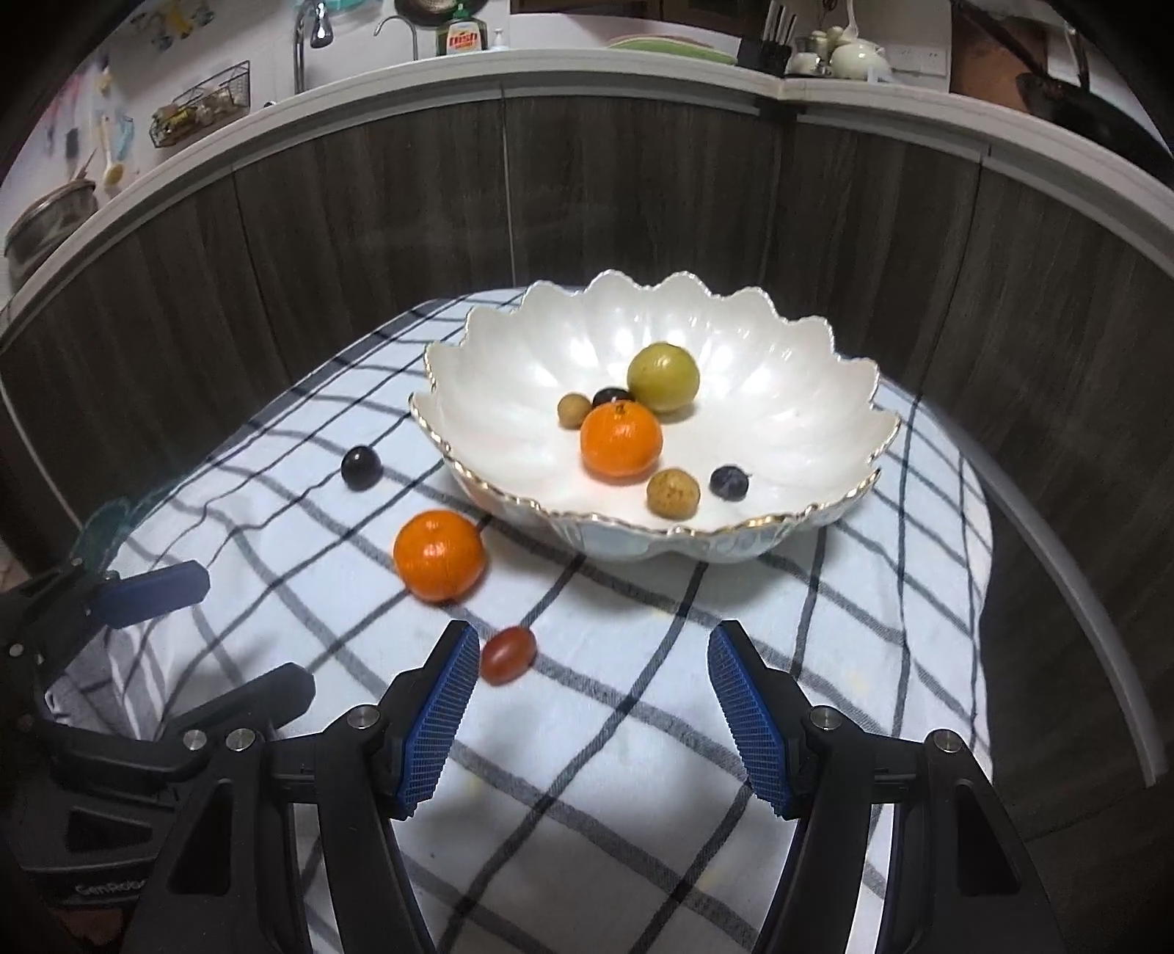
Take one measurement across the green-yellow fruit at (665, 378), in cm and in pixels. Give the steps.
Real size ≈ 4.6 cm
Edges: (633, 359), (695, 396)
Size in the image = sqrt((695 - 633)^2 + (396 - 359)^2) = 72 px
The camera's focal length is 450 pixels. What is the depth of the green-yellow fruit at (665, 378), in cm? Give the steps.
Distance = focal length * real size / size in the image = 450 * 4.6 / 72 = 28.8 cm
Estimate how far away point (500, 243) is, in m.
0.563
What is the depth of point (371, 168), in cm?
42.4
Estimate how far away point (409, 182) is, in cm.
45.8
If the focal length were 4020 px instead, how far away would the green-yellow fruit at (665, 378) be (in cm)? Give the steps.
Distance = focal length * real size / size in the image = 4020 * 4.6 / 72 = 256.8 cm
